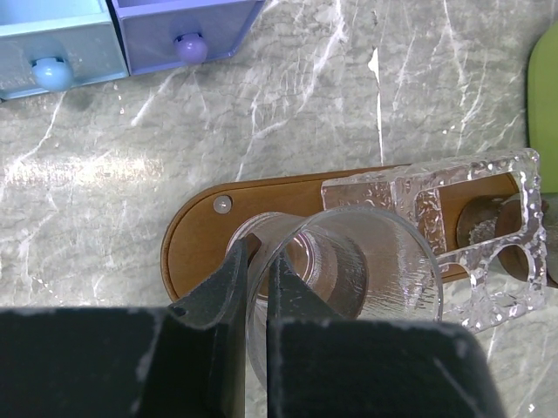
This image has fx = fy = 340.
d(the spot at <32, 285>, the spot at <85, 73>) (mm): 135
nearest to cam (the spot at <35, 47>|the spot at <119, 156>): spot at <35, 47>
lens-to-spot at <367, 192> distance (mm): 190
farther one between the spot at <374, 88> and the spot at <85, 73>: spot at <374, 88>
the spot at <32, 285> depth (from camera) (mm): 211
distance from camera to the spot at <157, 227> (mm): 233
